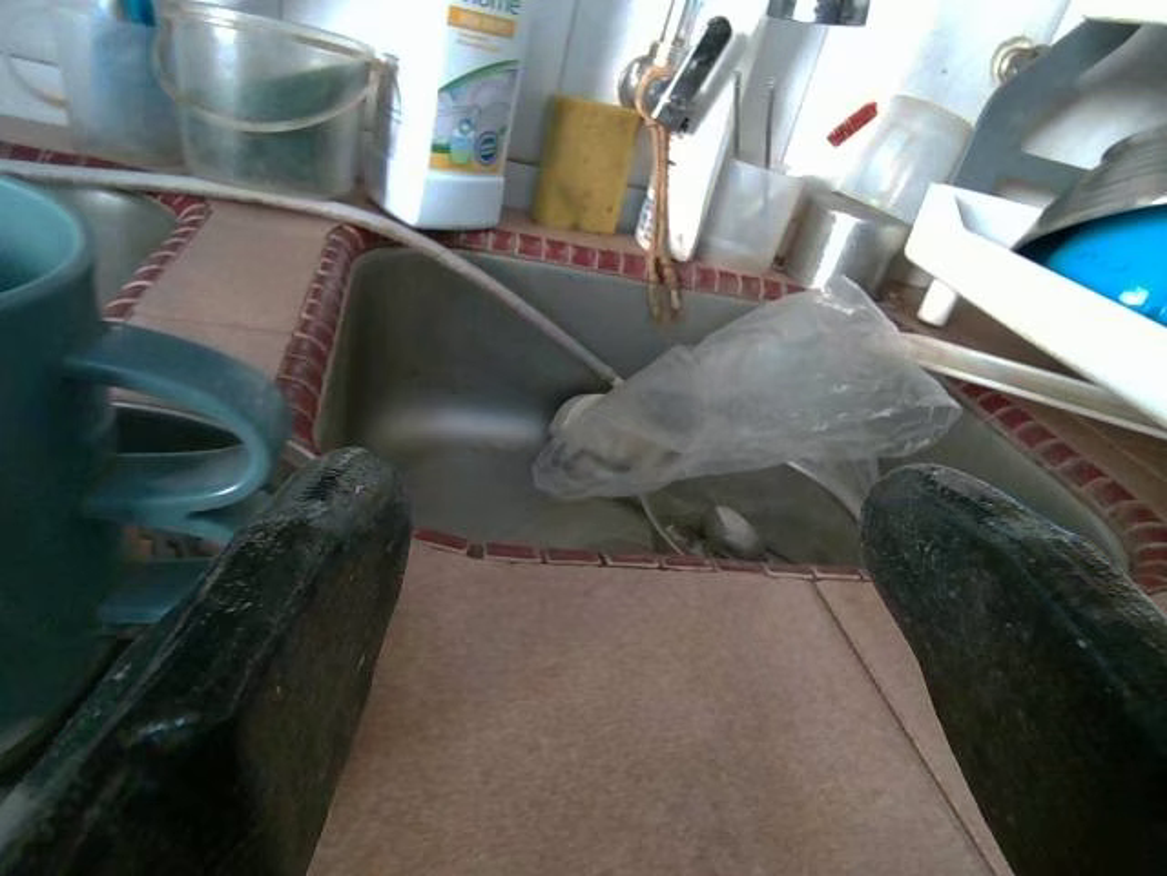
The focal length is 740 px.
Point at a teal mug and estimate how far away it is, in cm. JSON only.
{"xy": [70, 491], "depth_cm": 11.6}
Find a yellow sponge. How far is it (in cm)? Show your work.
Pixel: (589, 145)
Endpoints: (572, 229), (597, 103)
Size in the image = √((597 - 572)² + (229 - 103)²) = 128 px
Actual size ≈ 8.9 cm
Distance from the camera = focal length · actual size / size in the image = 740 · 8.9 / 128 = 51.5 cm
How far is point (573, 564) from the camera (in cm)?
22.7
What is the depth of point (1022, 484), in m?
0.428
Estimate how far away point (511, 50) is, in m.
0.443
